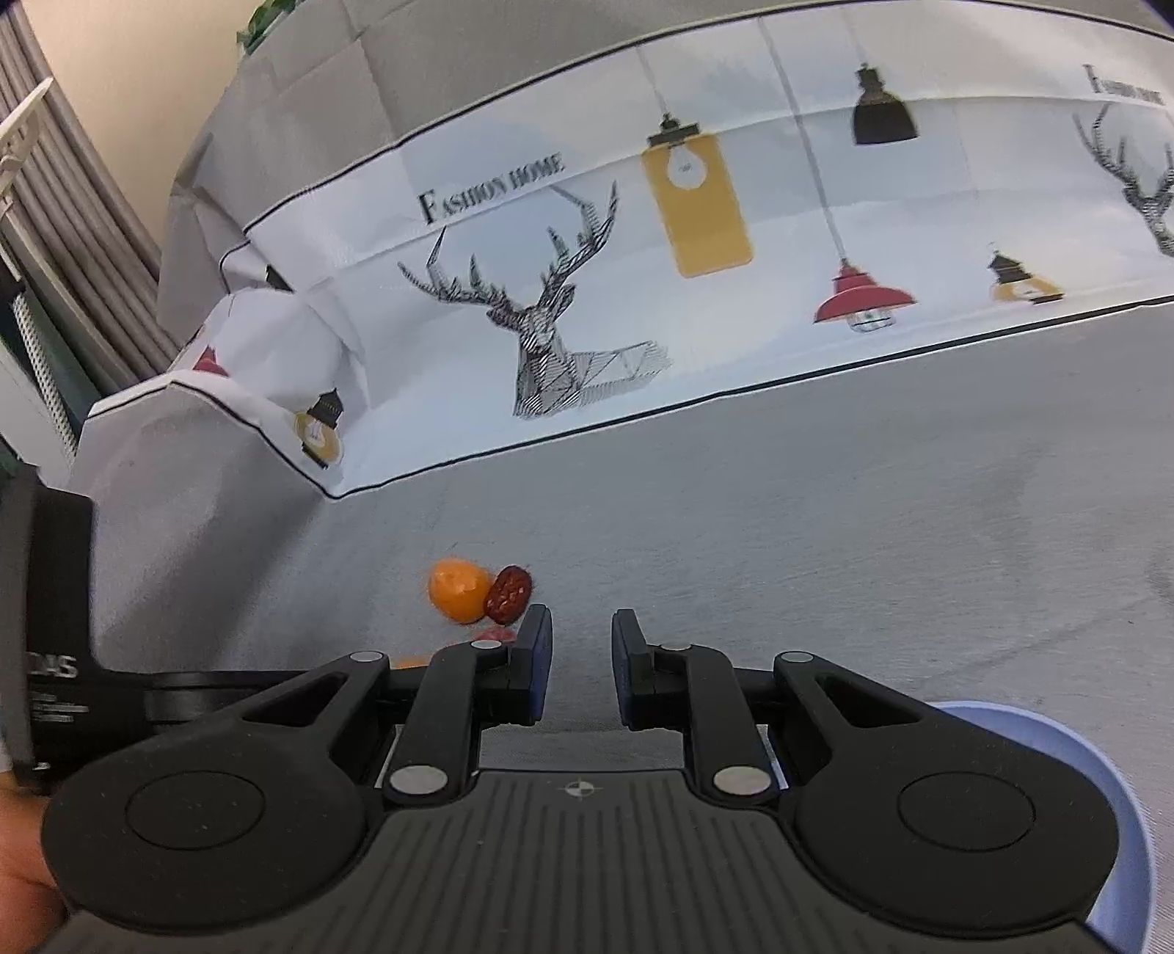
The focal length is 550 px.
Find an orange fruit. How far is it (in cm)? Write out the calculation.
Pixel: (458, 584)
Edges: (450, 618), (465, 560)
Size in pixels = sqrt((465 - 450)^2 + (618 - 560)^2) = 60 px
Actual size: about 3.3 cm
Distance = focal length * actual size / size in pixels = 550 * 3.3 / 60 = 30.2 cm
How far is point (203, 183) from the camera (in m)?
0.414
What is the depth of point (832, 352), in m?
0.328
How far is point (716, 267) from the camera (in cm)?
38.8
